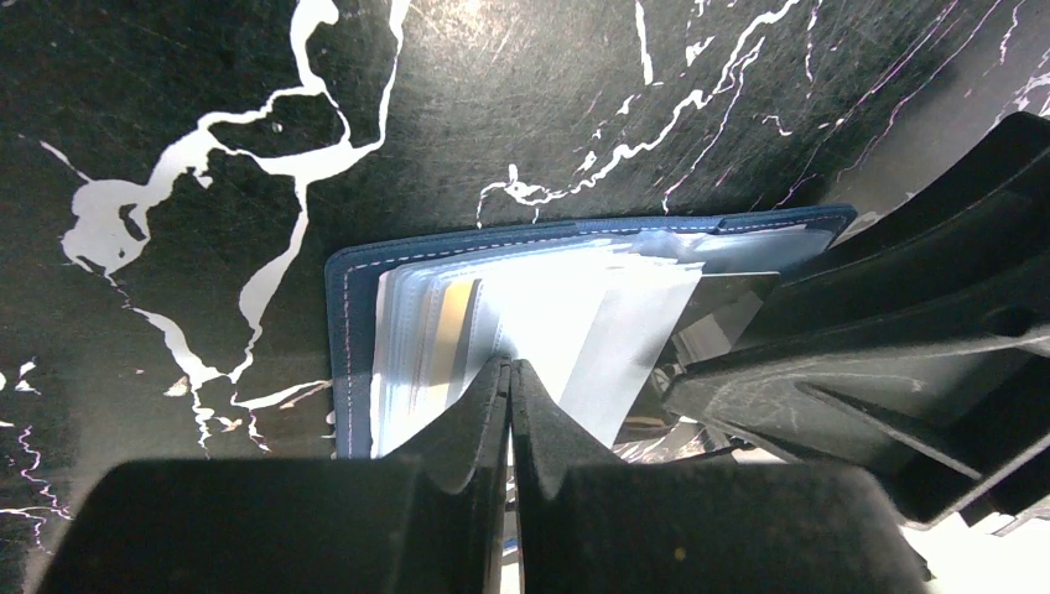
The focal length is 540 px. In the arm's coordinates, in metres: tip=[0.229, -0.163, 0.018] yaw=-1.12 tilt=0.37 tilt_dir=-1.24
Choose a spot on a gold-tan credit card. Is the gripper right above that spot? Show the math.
Gold-tan credit card: at (456, 328)
Going straight down, the gripper lands at: (493, 335)
Gap right in the picture ≈ -0.012 m
Gap up in the picture ≈ 0.017 m
Picture right, in the arm's axes = (cos(yaw), sin(yaw)) = (cos(-1.12), sin(-1.12)) = (0.436, -0.900)
Picture up, in the arm's axes = (-sin(yaw), cos(yaw)) = (0.900, 0.436)
Move = gap right × picture right + gap up × picture up = -0.012 × (0.436, -0.900) + 0.017 × (0.900, 0.436) = (0.010, 0.018) m
Target = tip + move = (0.229, -0.163) + (0.010, 0.018) = (0.239, -0.145) m
Length of the move = √(0.010² + 0.018²) = 0.021 m
Lined up (within 0.02 m)? 0.021 ≥ 0.02, so no
